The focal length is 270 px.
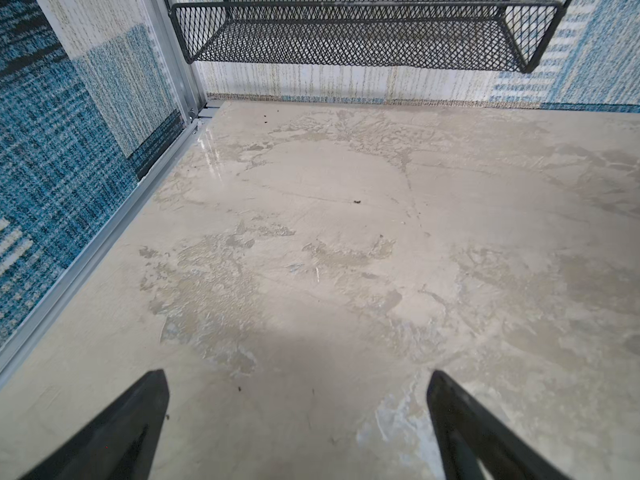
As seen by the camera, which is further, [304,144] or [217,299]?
[304,144]

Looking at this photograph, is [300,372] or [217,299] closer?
[300,372]

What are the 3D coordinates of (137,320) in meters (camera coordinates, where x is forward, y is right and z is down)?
(0.183, -0.132, 0.054)

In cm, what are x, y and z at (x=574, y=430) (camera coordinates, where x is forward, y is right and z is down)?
(15.5, 13.0, 9.1)

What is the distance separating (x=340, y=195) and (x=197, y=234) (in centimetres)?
13.7

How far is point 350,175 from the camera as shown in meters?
0.28

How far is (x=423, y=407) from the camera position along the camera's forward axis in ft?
0.52

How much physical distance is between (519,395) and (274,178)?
242mm

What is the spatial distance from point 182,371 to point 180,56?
399 mm

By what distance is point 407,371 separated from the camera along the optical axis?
16.8cm

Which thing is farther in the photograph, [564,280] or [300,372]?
[564,280]

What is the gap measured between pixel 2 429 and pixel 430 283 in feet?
0.93

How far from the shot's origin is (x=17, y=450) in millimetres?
137

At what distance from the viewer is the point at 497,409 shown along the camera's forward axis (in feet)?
0.52

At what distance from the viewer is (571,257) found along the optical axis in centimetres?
22.0

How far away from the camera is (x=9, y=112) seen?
0.658 feet

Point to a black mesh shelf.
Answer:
(361,37)

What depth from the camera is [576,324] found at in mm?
189
